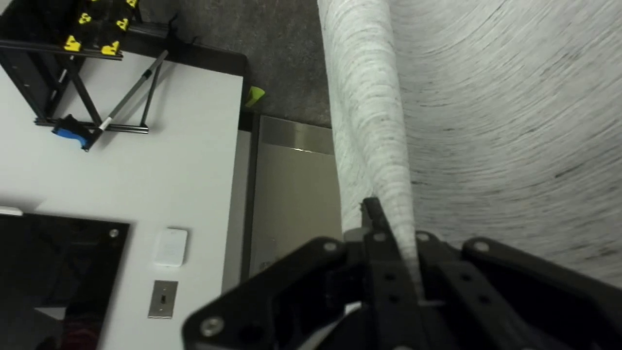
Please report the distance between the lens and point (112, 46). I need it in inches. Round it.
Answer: The camera is 41in from point (112, 46).
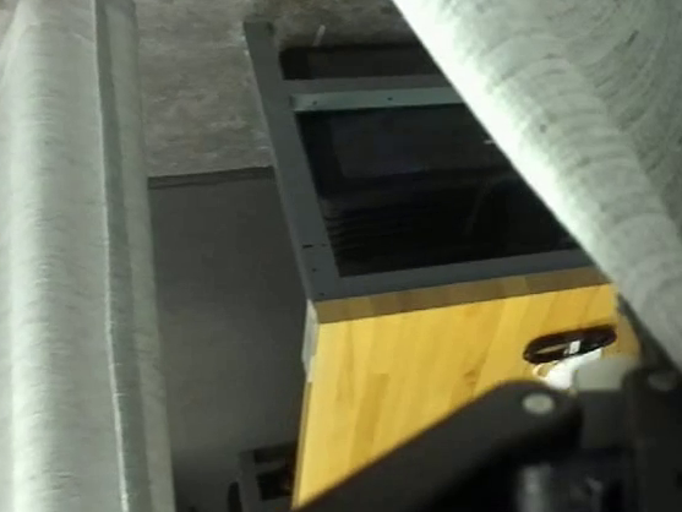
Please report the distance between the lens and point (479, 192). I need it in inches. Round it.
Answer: The camera is 75in from point (479, 192).
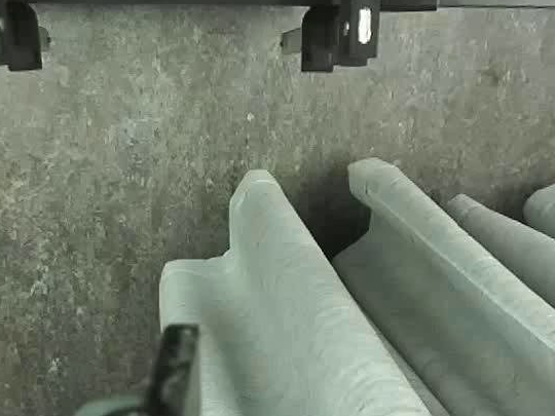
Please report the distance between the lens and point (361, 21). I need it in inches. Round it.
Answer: The camera is 16in from point (361, 21).
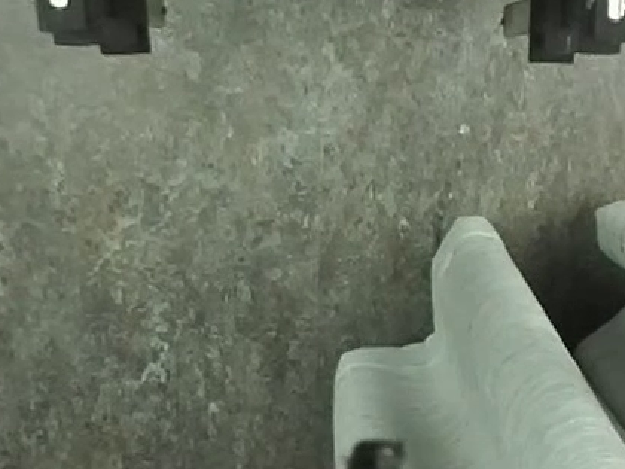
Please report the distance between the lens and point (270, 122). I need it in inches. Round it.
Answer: The camera is 55in from point (270, 122).
